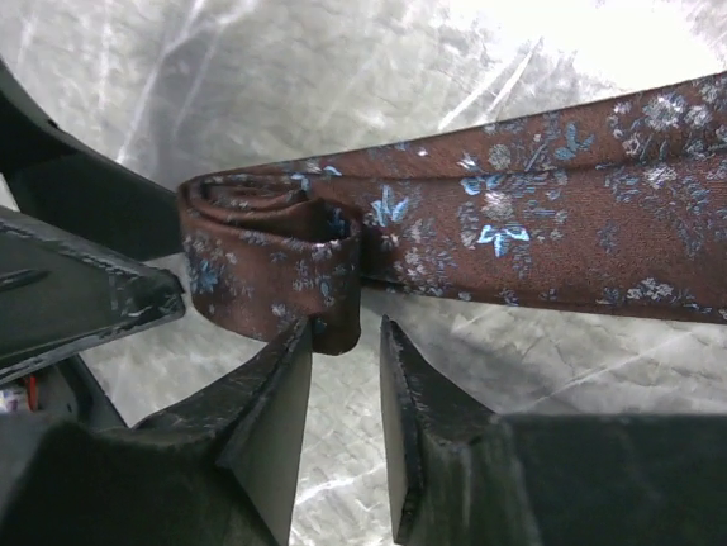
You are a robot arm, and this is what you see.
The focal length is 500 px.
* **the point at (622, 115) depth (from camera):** 11.3 cm
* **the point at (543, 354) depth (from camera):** 14.0 cm
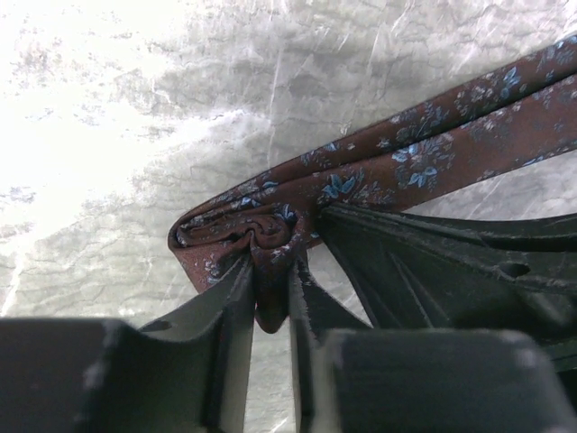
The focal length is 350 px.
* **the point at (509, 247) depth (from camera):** 12.5 cm
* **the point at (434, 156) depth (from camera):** 15.8 cm
